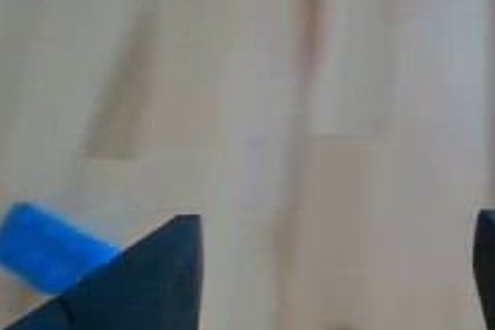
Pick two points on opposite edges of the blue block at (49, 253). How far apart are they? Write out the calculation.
Actual size ≈ 3.4 cm
Opposite edges: (33, 286), (66, 223)
Apparent size = √((66 - 33)² + (286 - 223)²) = 71 px
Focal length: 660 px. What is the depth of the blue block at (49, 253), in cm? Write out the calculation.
Depth = focal length × actual size / apparent size = 660 × 3.4 / 71 = 31.6 cm
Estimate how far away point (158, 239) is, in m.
0.093
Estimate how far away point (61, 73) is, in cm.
38.5
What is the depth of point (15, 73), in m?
0.392
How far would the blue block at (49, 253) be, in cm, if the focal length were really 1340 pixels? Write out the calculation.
Depth = focal length × actual size / apparent size = 1340 × 3.4 / 71 = 64.2 cm
